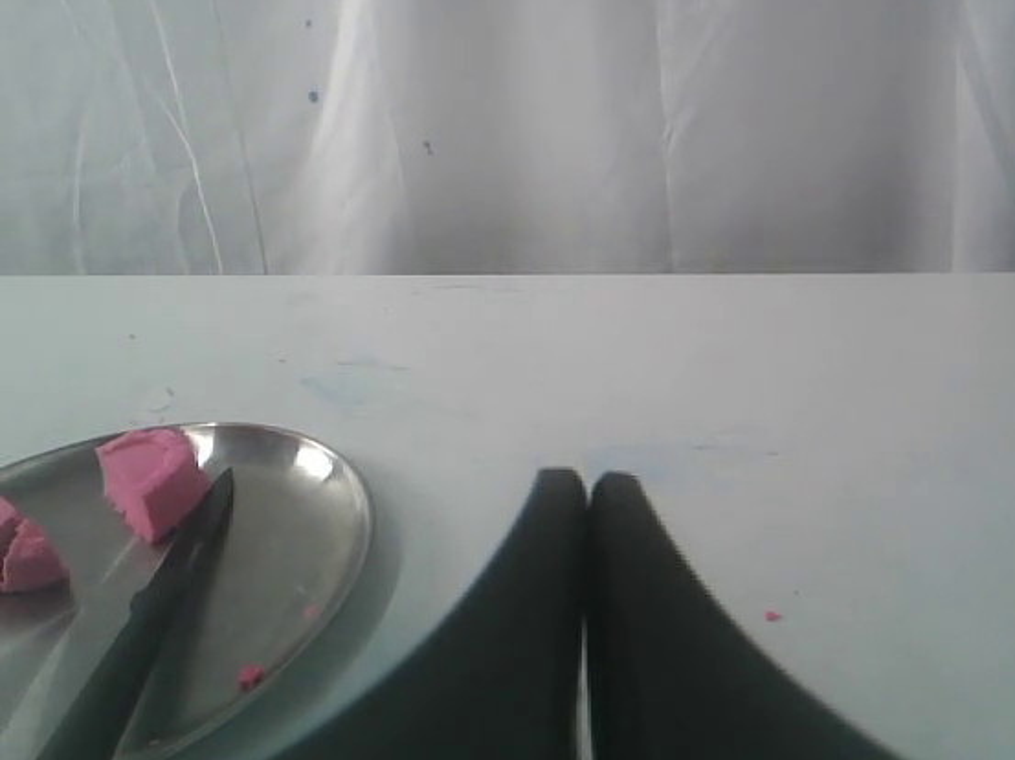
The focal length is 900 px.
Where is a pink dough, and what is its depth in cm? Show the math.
Position in the image: (153, 476)
Edges: (113, 502), (195, 461)
Size in the image = √((195 − 113)² + (502 − 461)²) = 92 px
Actual size ≈ 4.3 cm
Depth = focal length × actual size / size in the image = 900 × 4.3 / 92 = 42.1 cm
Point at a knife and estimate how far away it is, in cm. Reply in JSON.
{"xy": [79, 748], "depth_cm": 31.1}
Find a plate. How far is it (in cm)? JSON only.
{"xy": [283, 577], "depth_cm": 39.1}
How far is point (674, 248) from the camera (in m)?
0.751
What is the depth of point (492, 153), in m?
0.743
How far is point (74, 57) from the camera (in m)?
0.776
